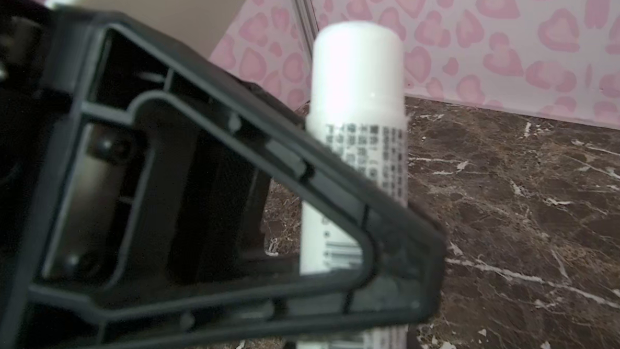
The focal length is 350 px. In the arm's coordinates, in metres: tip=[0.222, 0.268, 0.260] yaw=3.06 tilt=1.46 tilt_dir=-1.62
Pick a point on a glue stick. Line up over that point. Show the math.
Glue stick: pixel (355, 137)
Going straight down, the gripper lands at: (342, 328)
Offset right in the image ≈ 0.016 m
Offset up in the image ≈ 0.008 m
Image right, in the arm's axes = (cos(yaw), sin(yaw)) = (cos(3.06), sin(3.06)) = (-0.997, 0.082)
Image up, in the arm's axes = (-sin(yaw), cos(yaw)) = (-0.082, -0.997)
Move = offset right * image right + offset up * image up = 0.016 * (-0.997, 0.082) + 0.008 * (-0.082, -0.997) = (-0.017, -0.007) m
Goal = tip + move = (0.222, 0.268) + (-0.017, -0.007) = (0.205, 0.261) m
Distance to move = sqrt((-0.017)^2 + (-0.007)^2) = 0.018 m
Lined up to begin with (within 0.02 m)? 0.018 < 0.02, so yes
